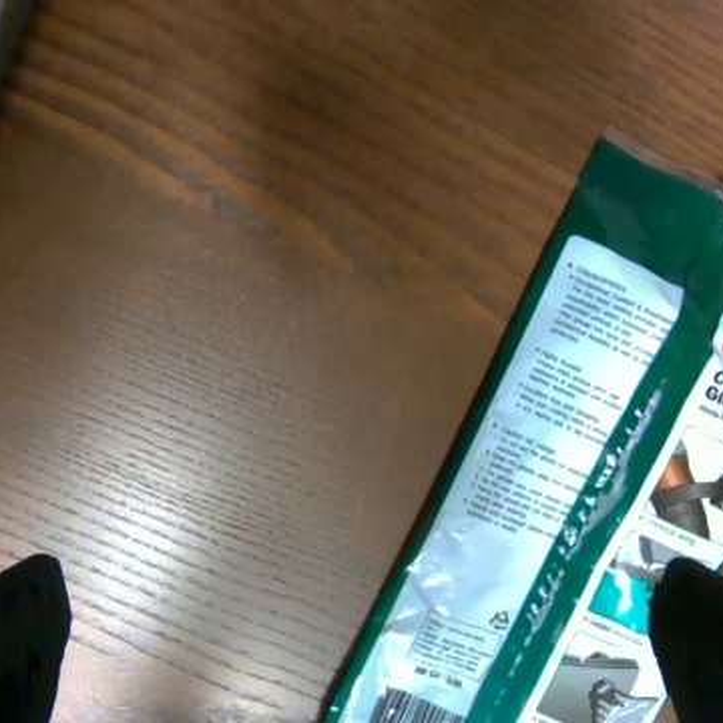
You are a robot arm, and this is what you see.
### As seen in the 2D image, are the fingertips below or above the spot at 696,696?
above

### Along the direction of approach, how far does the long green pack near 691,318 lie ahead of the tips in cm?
16 cm

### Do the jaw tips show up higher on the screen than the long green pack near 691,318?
no

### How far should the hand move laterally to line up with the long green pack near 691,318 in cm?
right by 13 cm

